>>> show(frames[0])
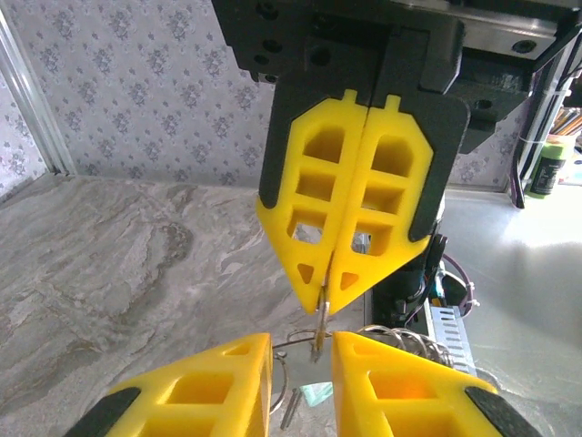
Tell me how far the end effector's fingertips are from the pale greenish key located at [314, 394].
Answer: 34.4 cm
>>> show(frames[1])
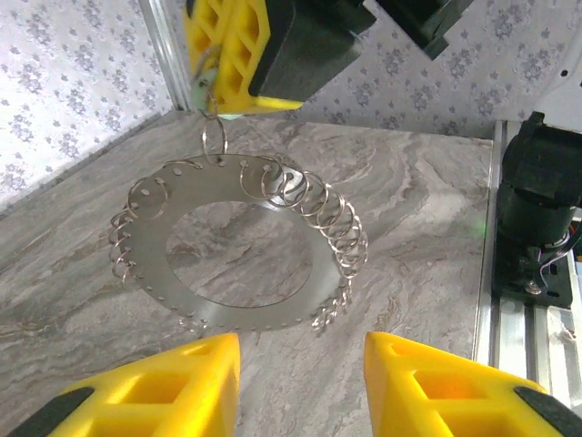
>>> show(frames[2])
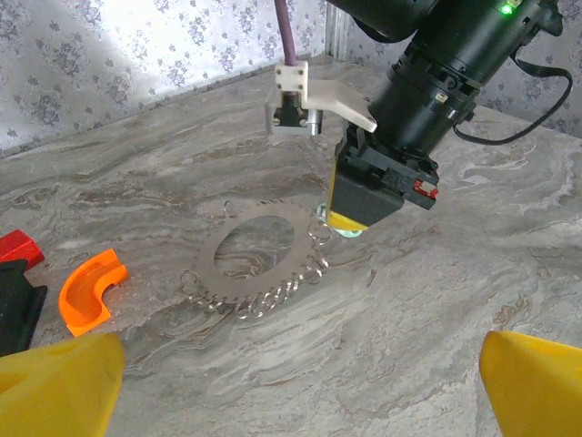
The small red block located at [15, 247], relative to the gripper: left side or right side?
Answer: left
